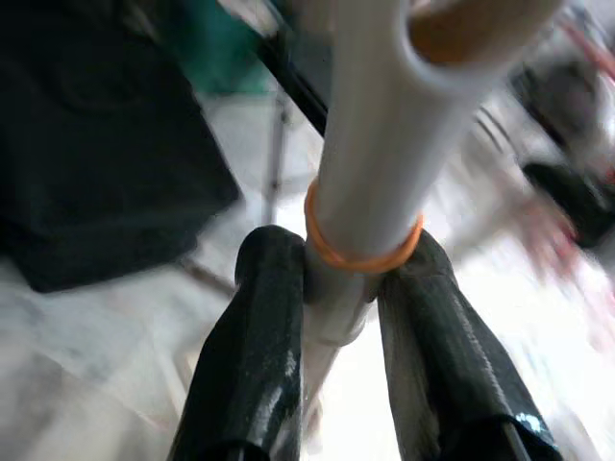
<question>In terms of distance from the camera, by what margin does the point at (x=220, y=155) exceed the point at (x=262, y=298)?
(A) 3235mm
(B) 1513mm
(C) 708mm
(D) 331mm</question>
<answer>C</answer>
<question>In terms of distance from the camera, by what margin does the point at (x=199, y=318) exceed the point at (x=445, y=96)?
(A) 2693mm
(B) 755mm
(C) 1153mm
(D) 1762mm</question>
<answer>B</answer>
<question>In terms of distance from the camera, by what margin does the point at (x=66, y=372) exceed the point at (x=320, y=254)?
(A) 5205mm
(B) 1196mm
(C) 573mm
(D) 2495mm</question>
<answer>C</answer>
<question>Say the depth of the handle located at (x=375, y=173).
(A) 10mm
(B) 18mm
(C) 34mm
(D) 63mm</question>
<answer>D</answer>
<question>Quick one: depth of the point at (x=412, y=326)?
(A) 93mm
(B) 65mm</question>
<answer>B</answer>
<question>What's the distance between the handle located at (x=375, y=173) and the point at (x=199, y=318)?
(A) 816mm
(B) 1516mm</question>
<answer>A</answer>
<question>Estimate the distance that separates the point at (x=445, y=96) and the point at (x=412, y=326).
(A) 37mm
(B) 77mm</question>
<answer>A</answer>
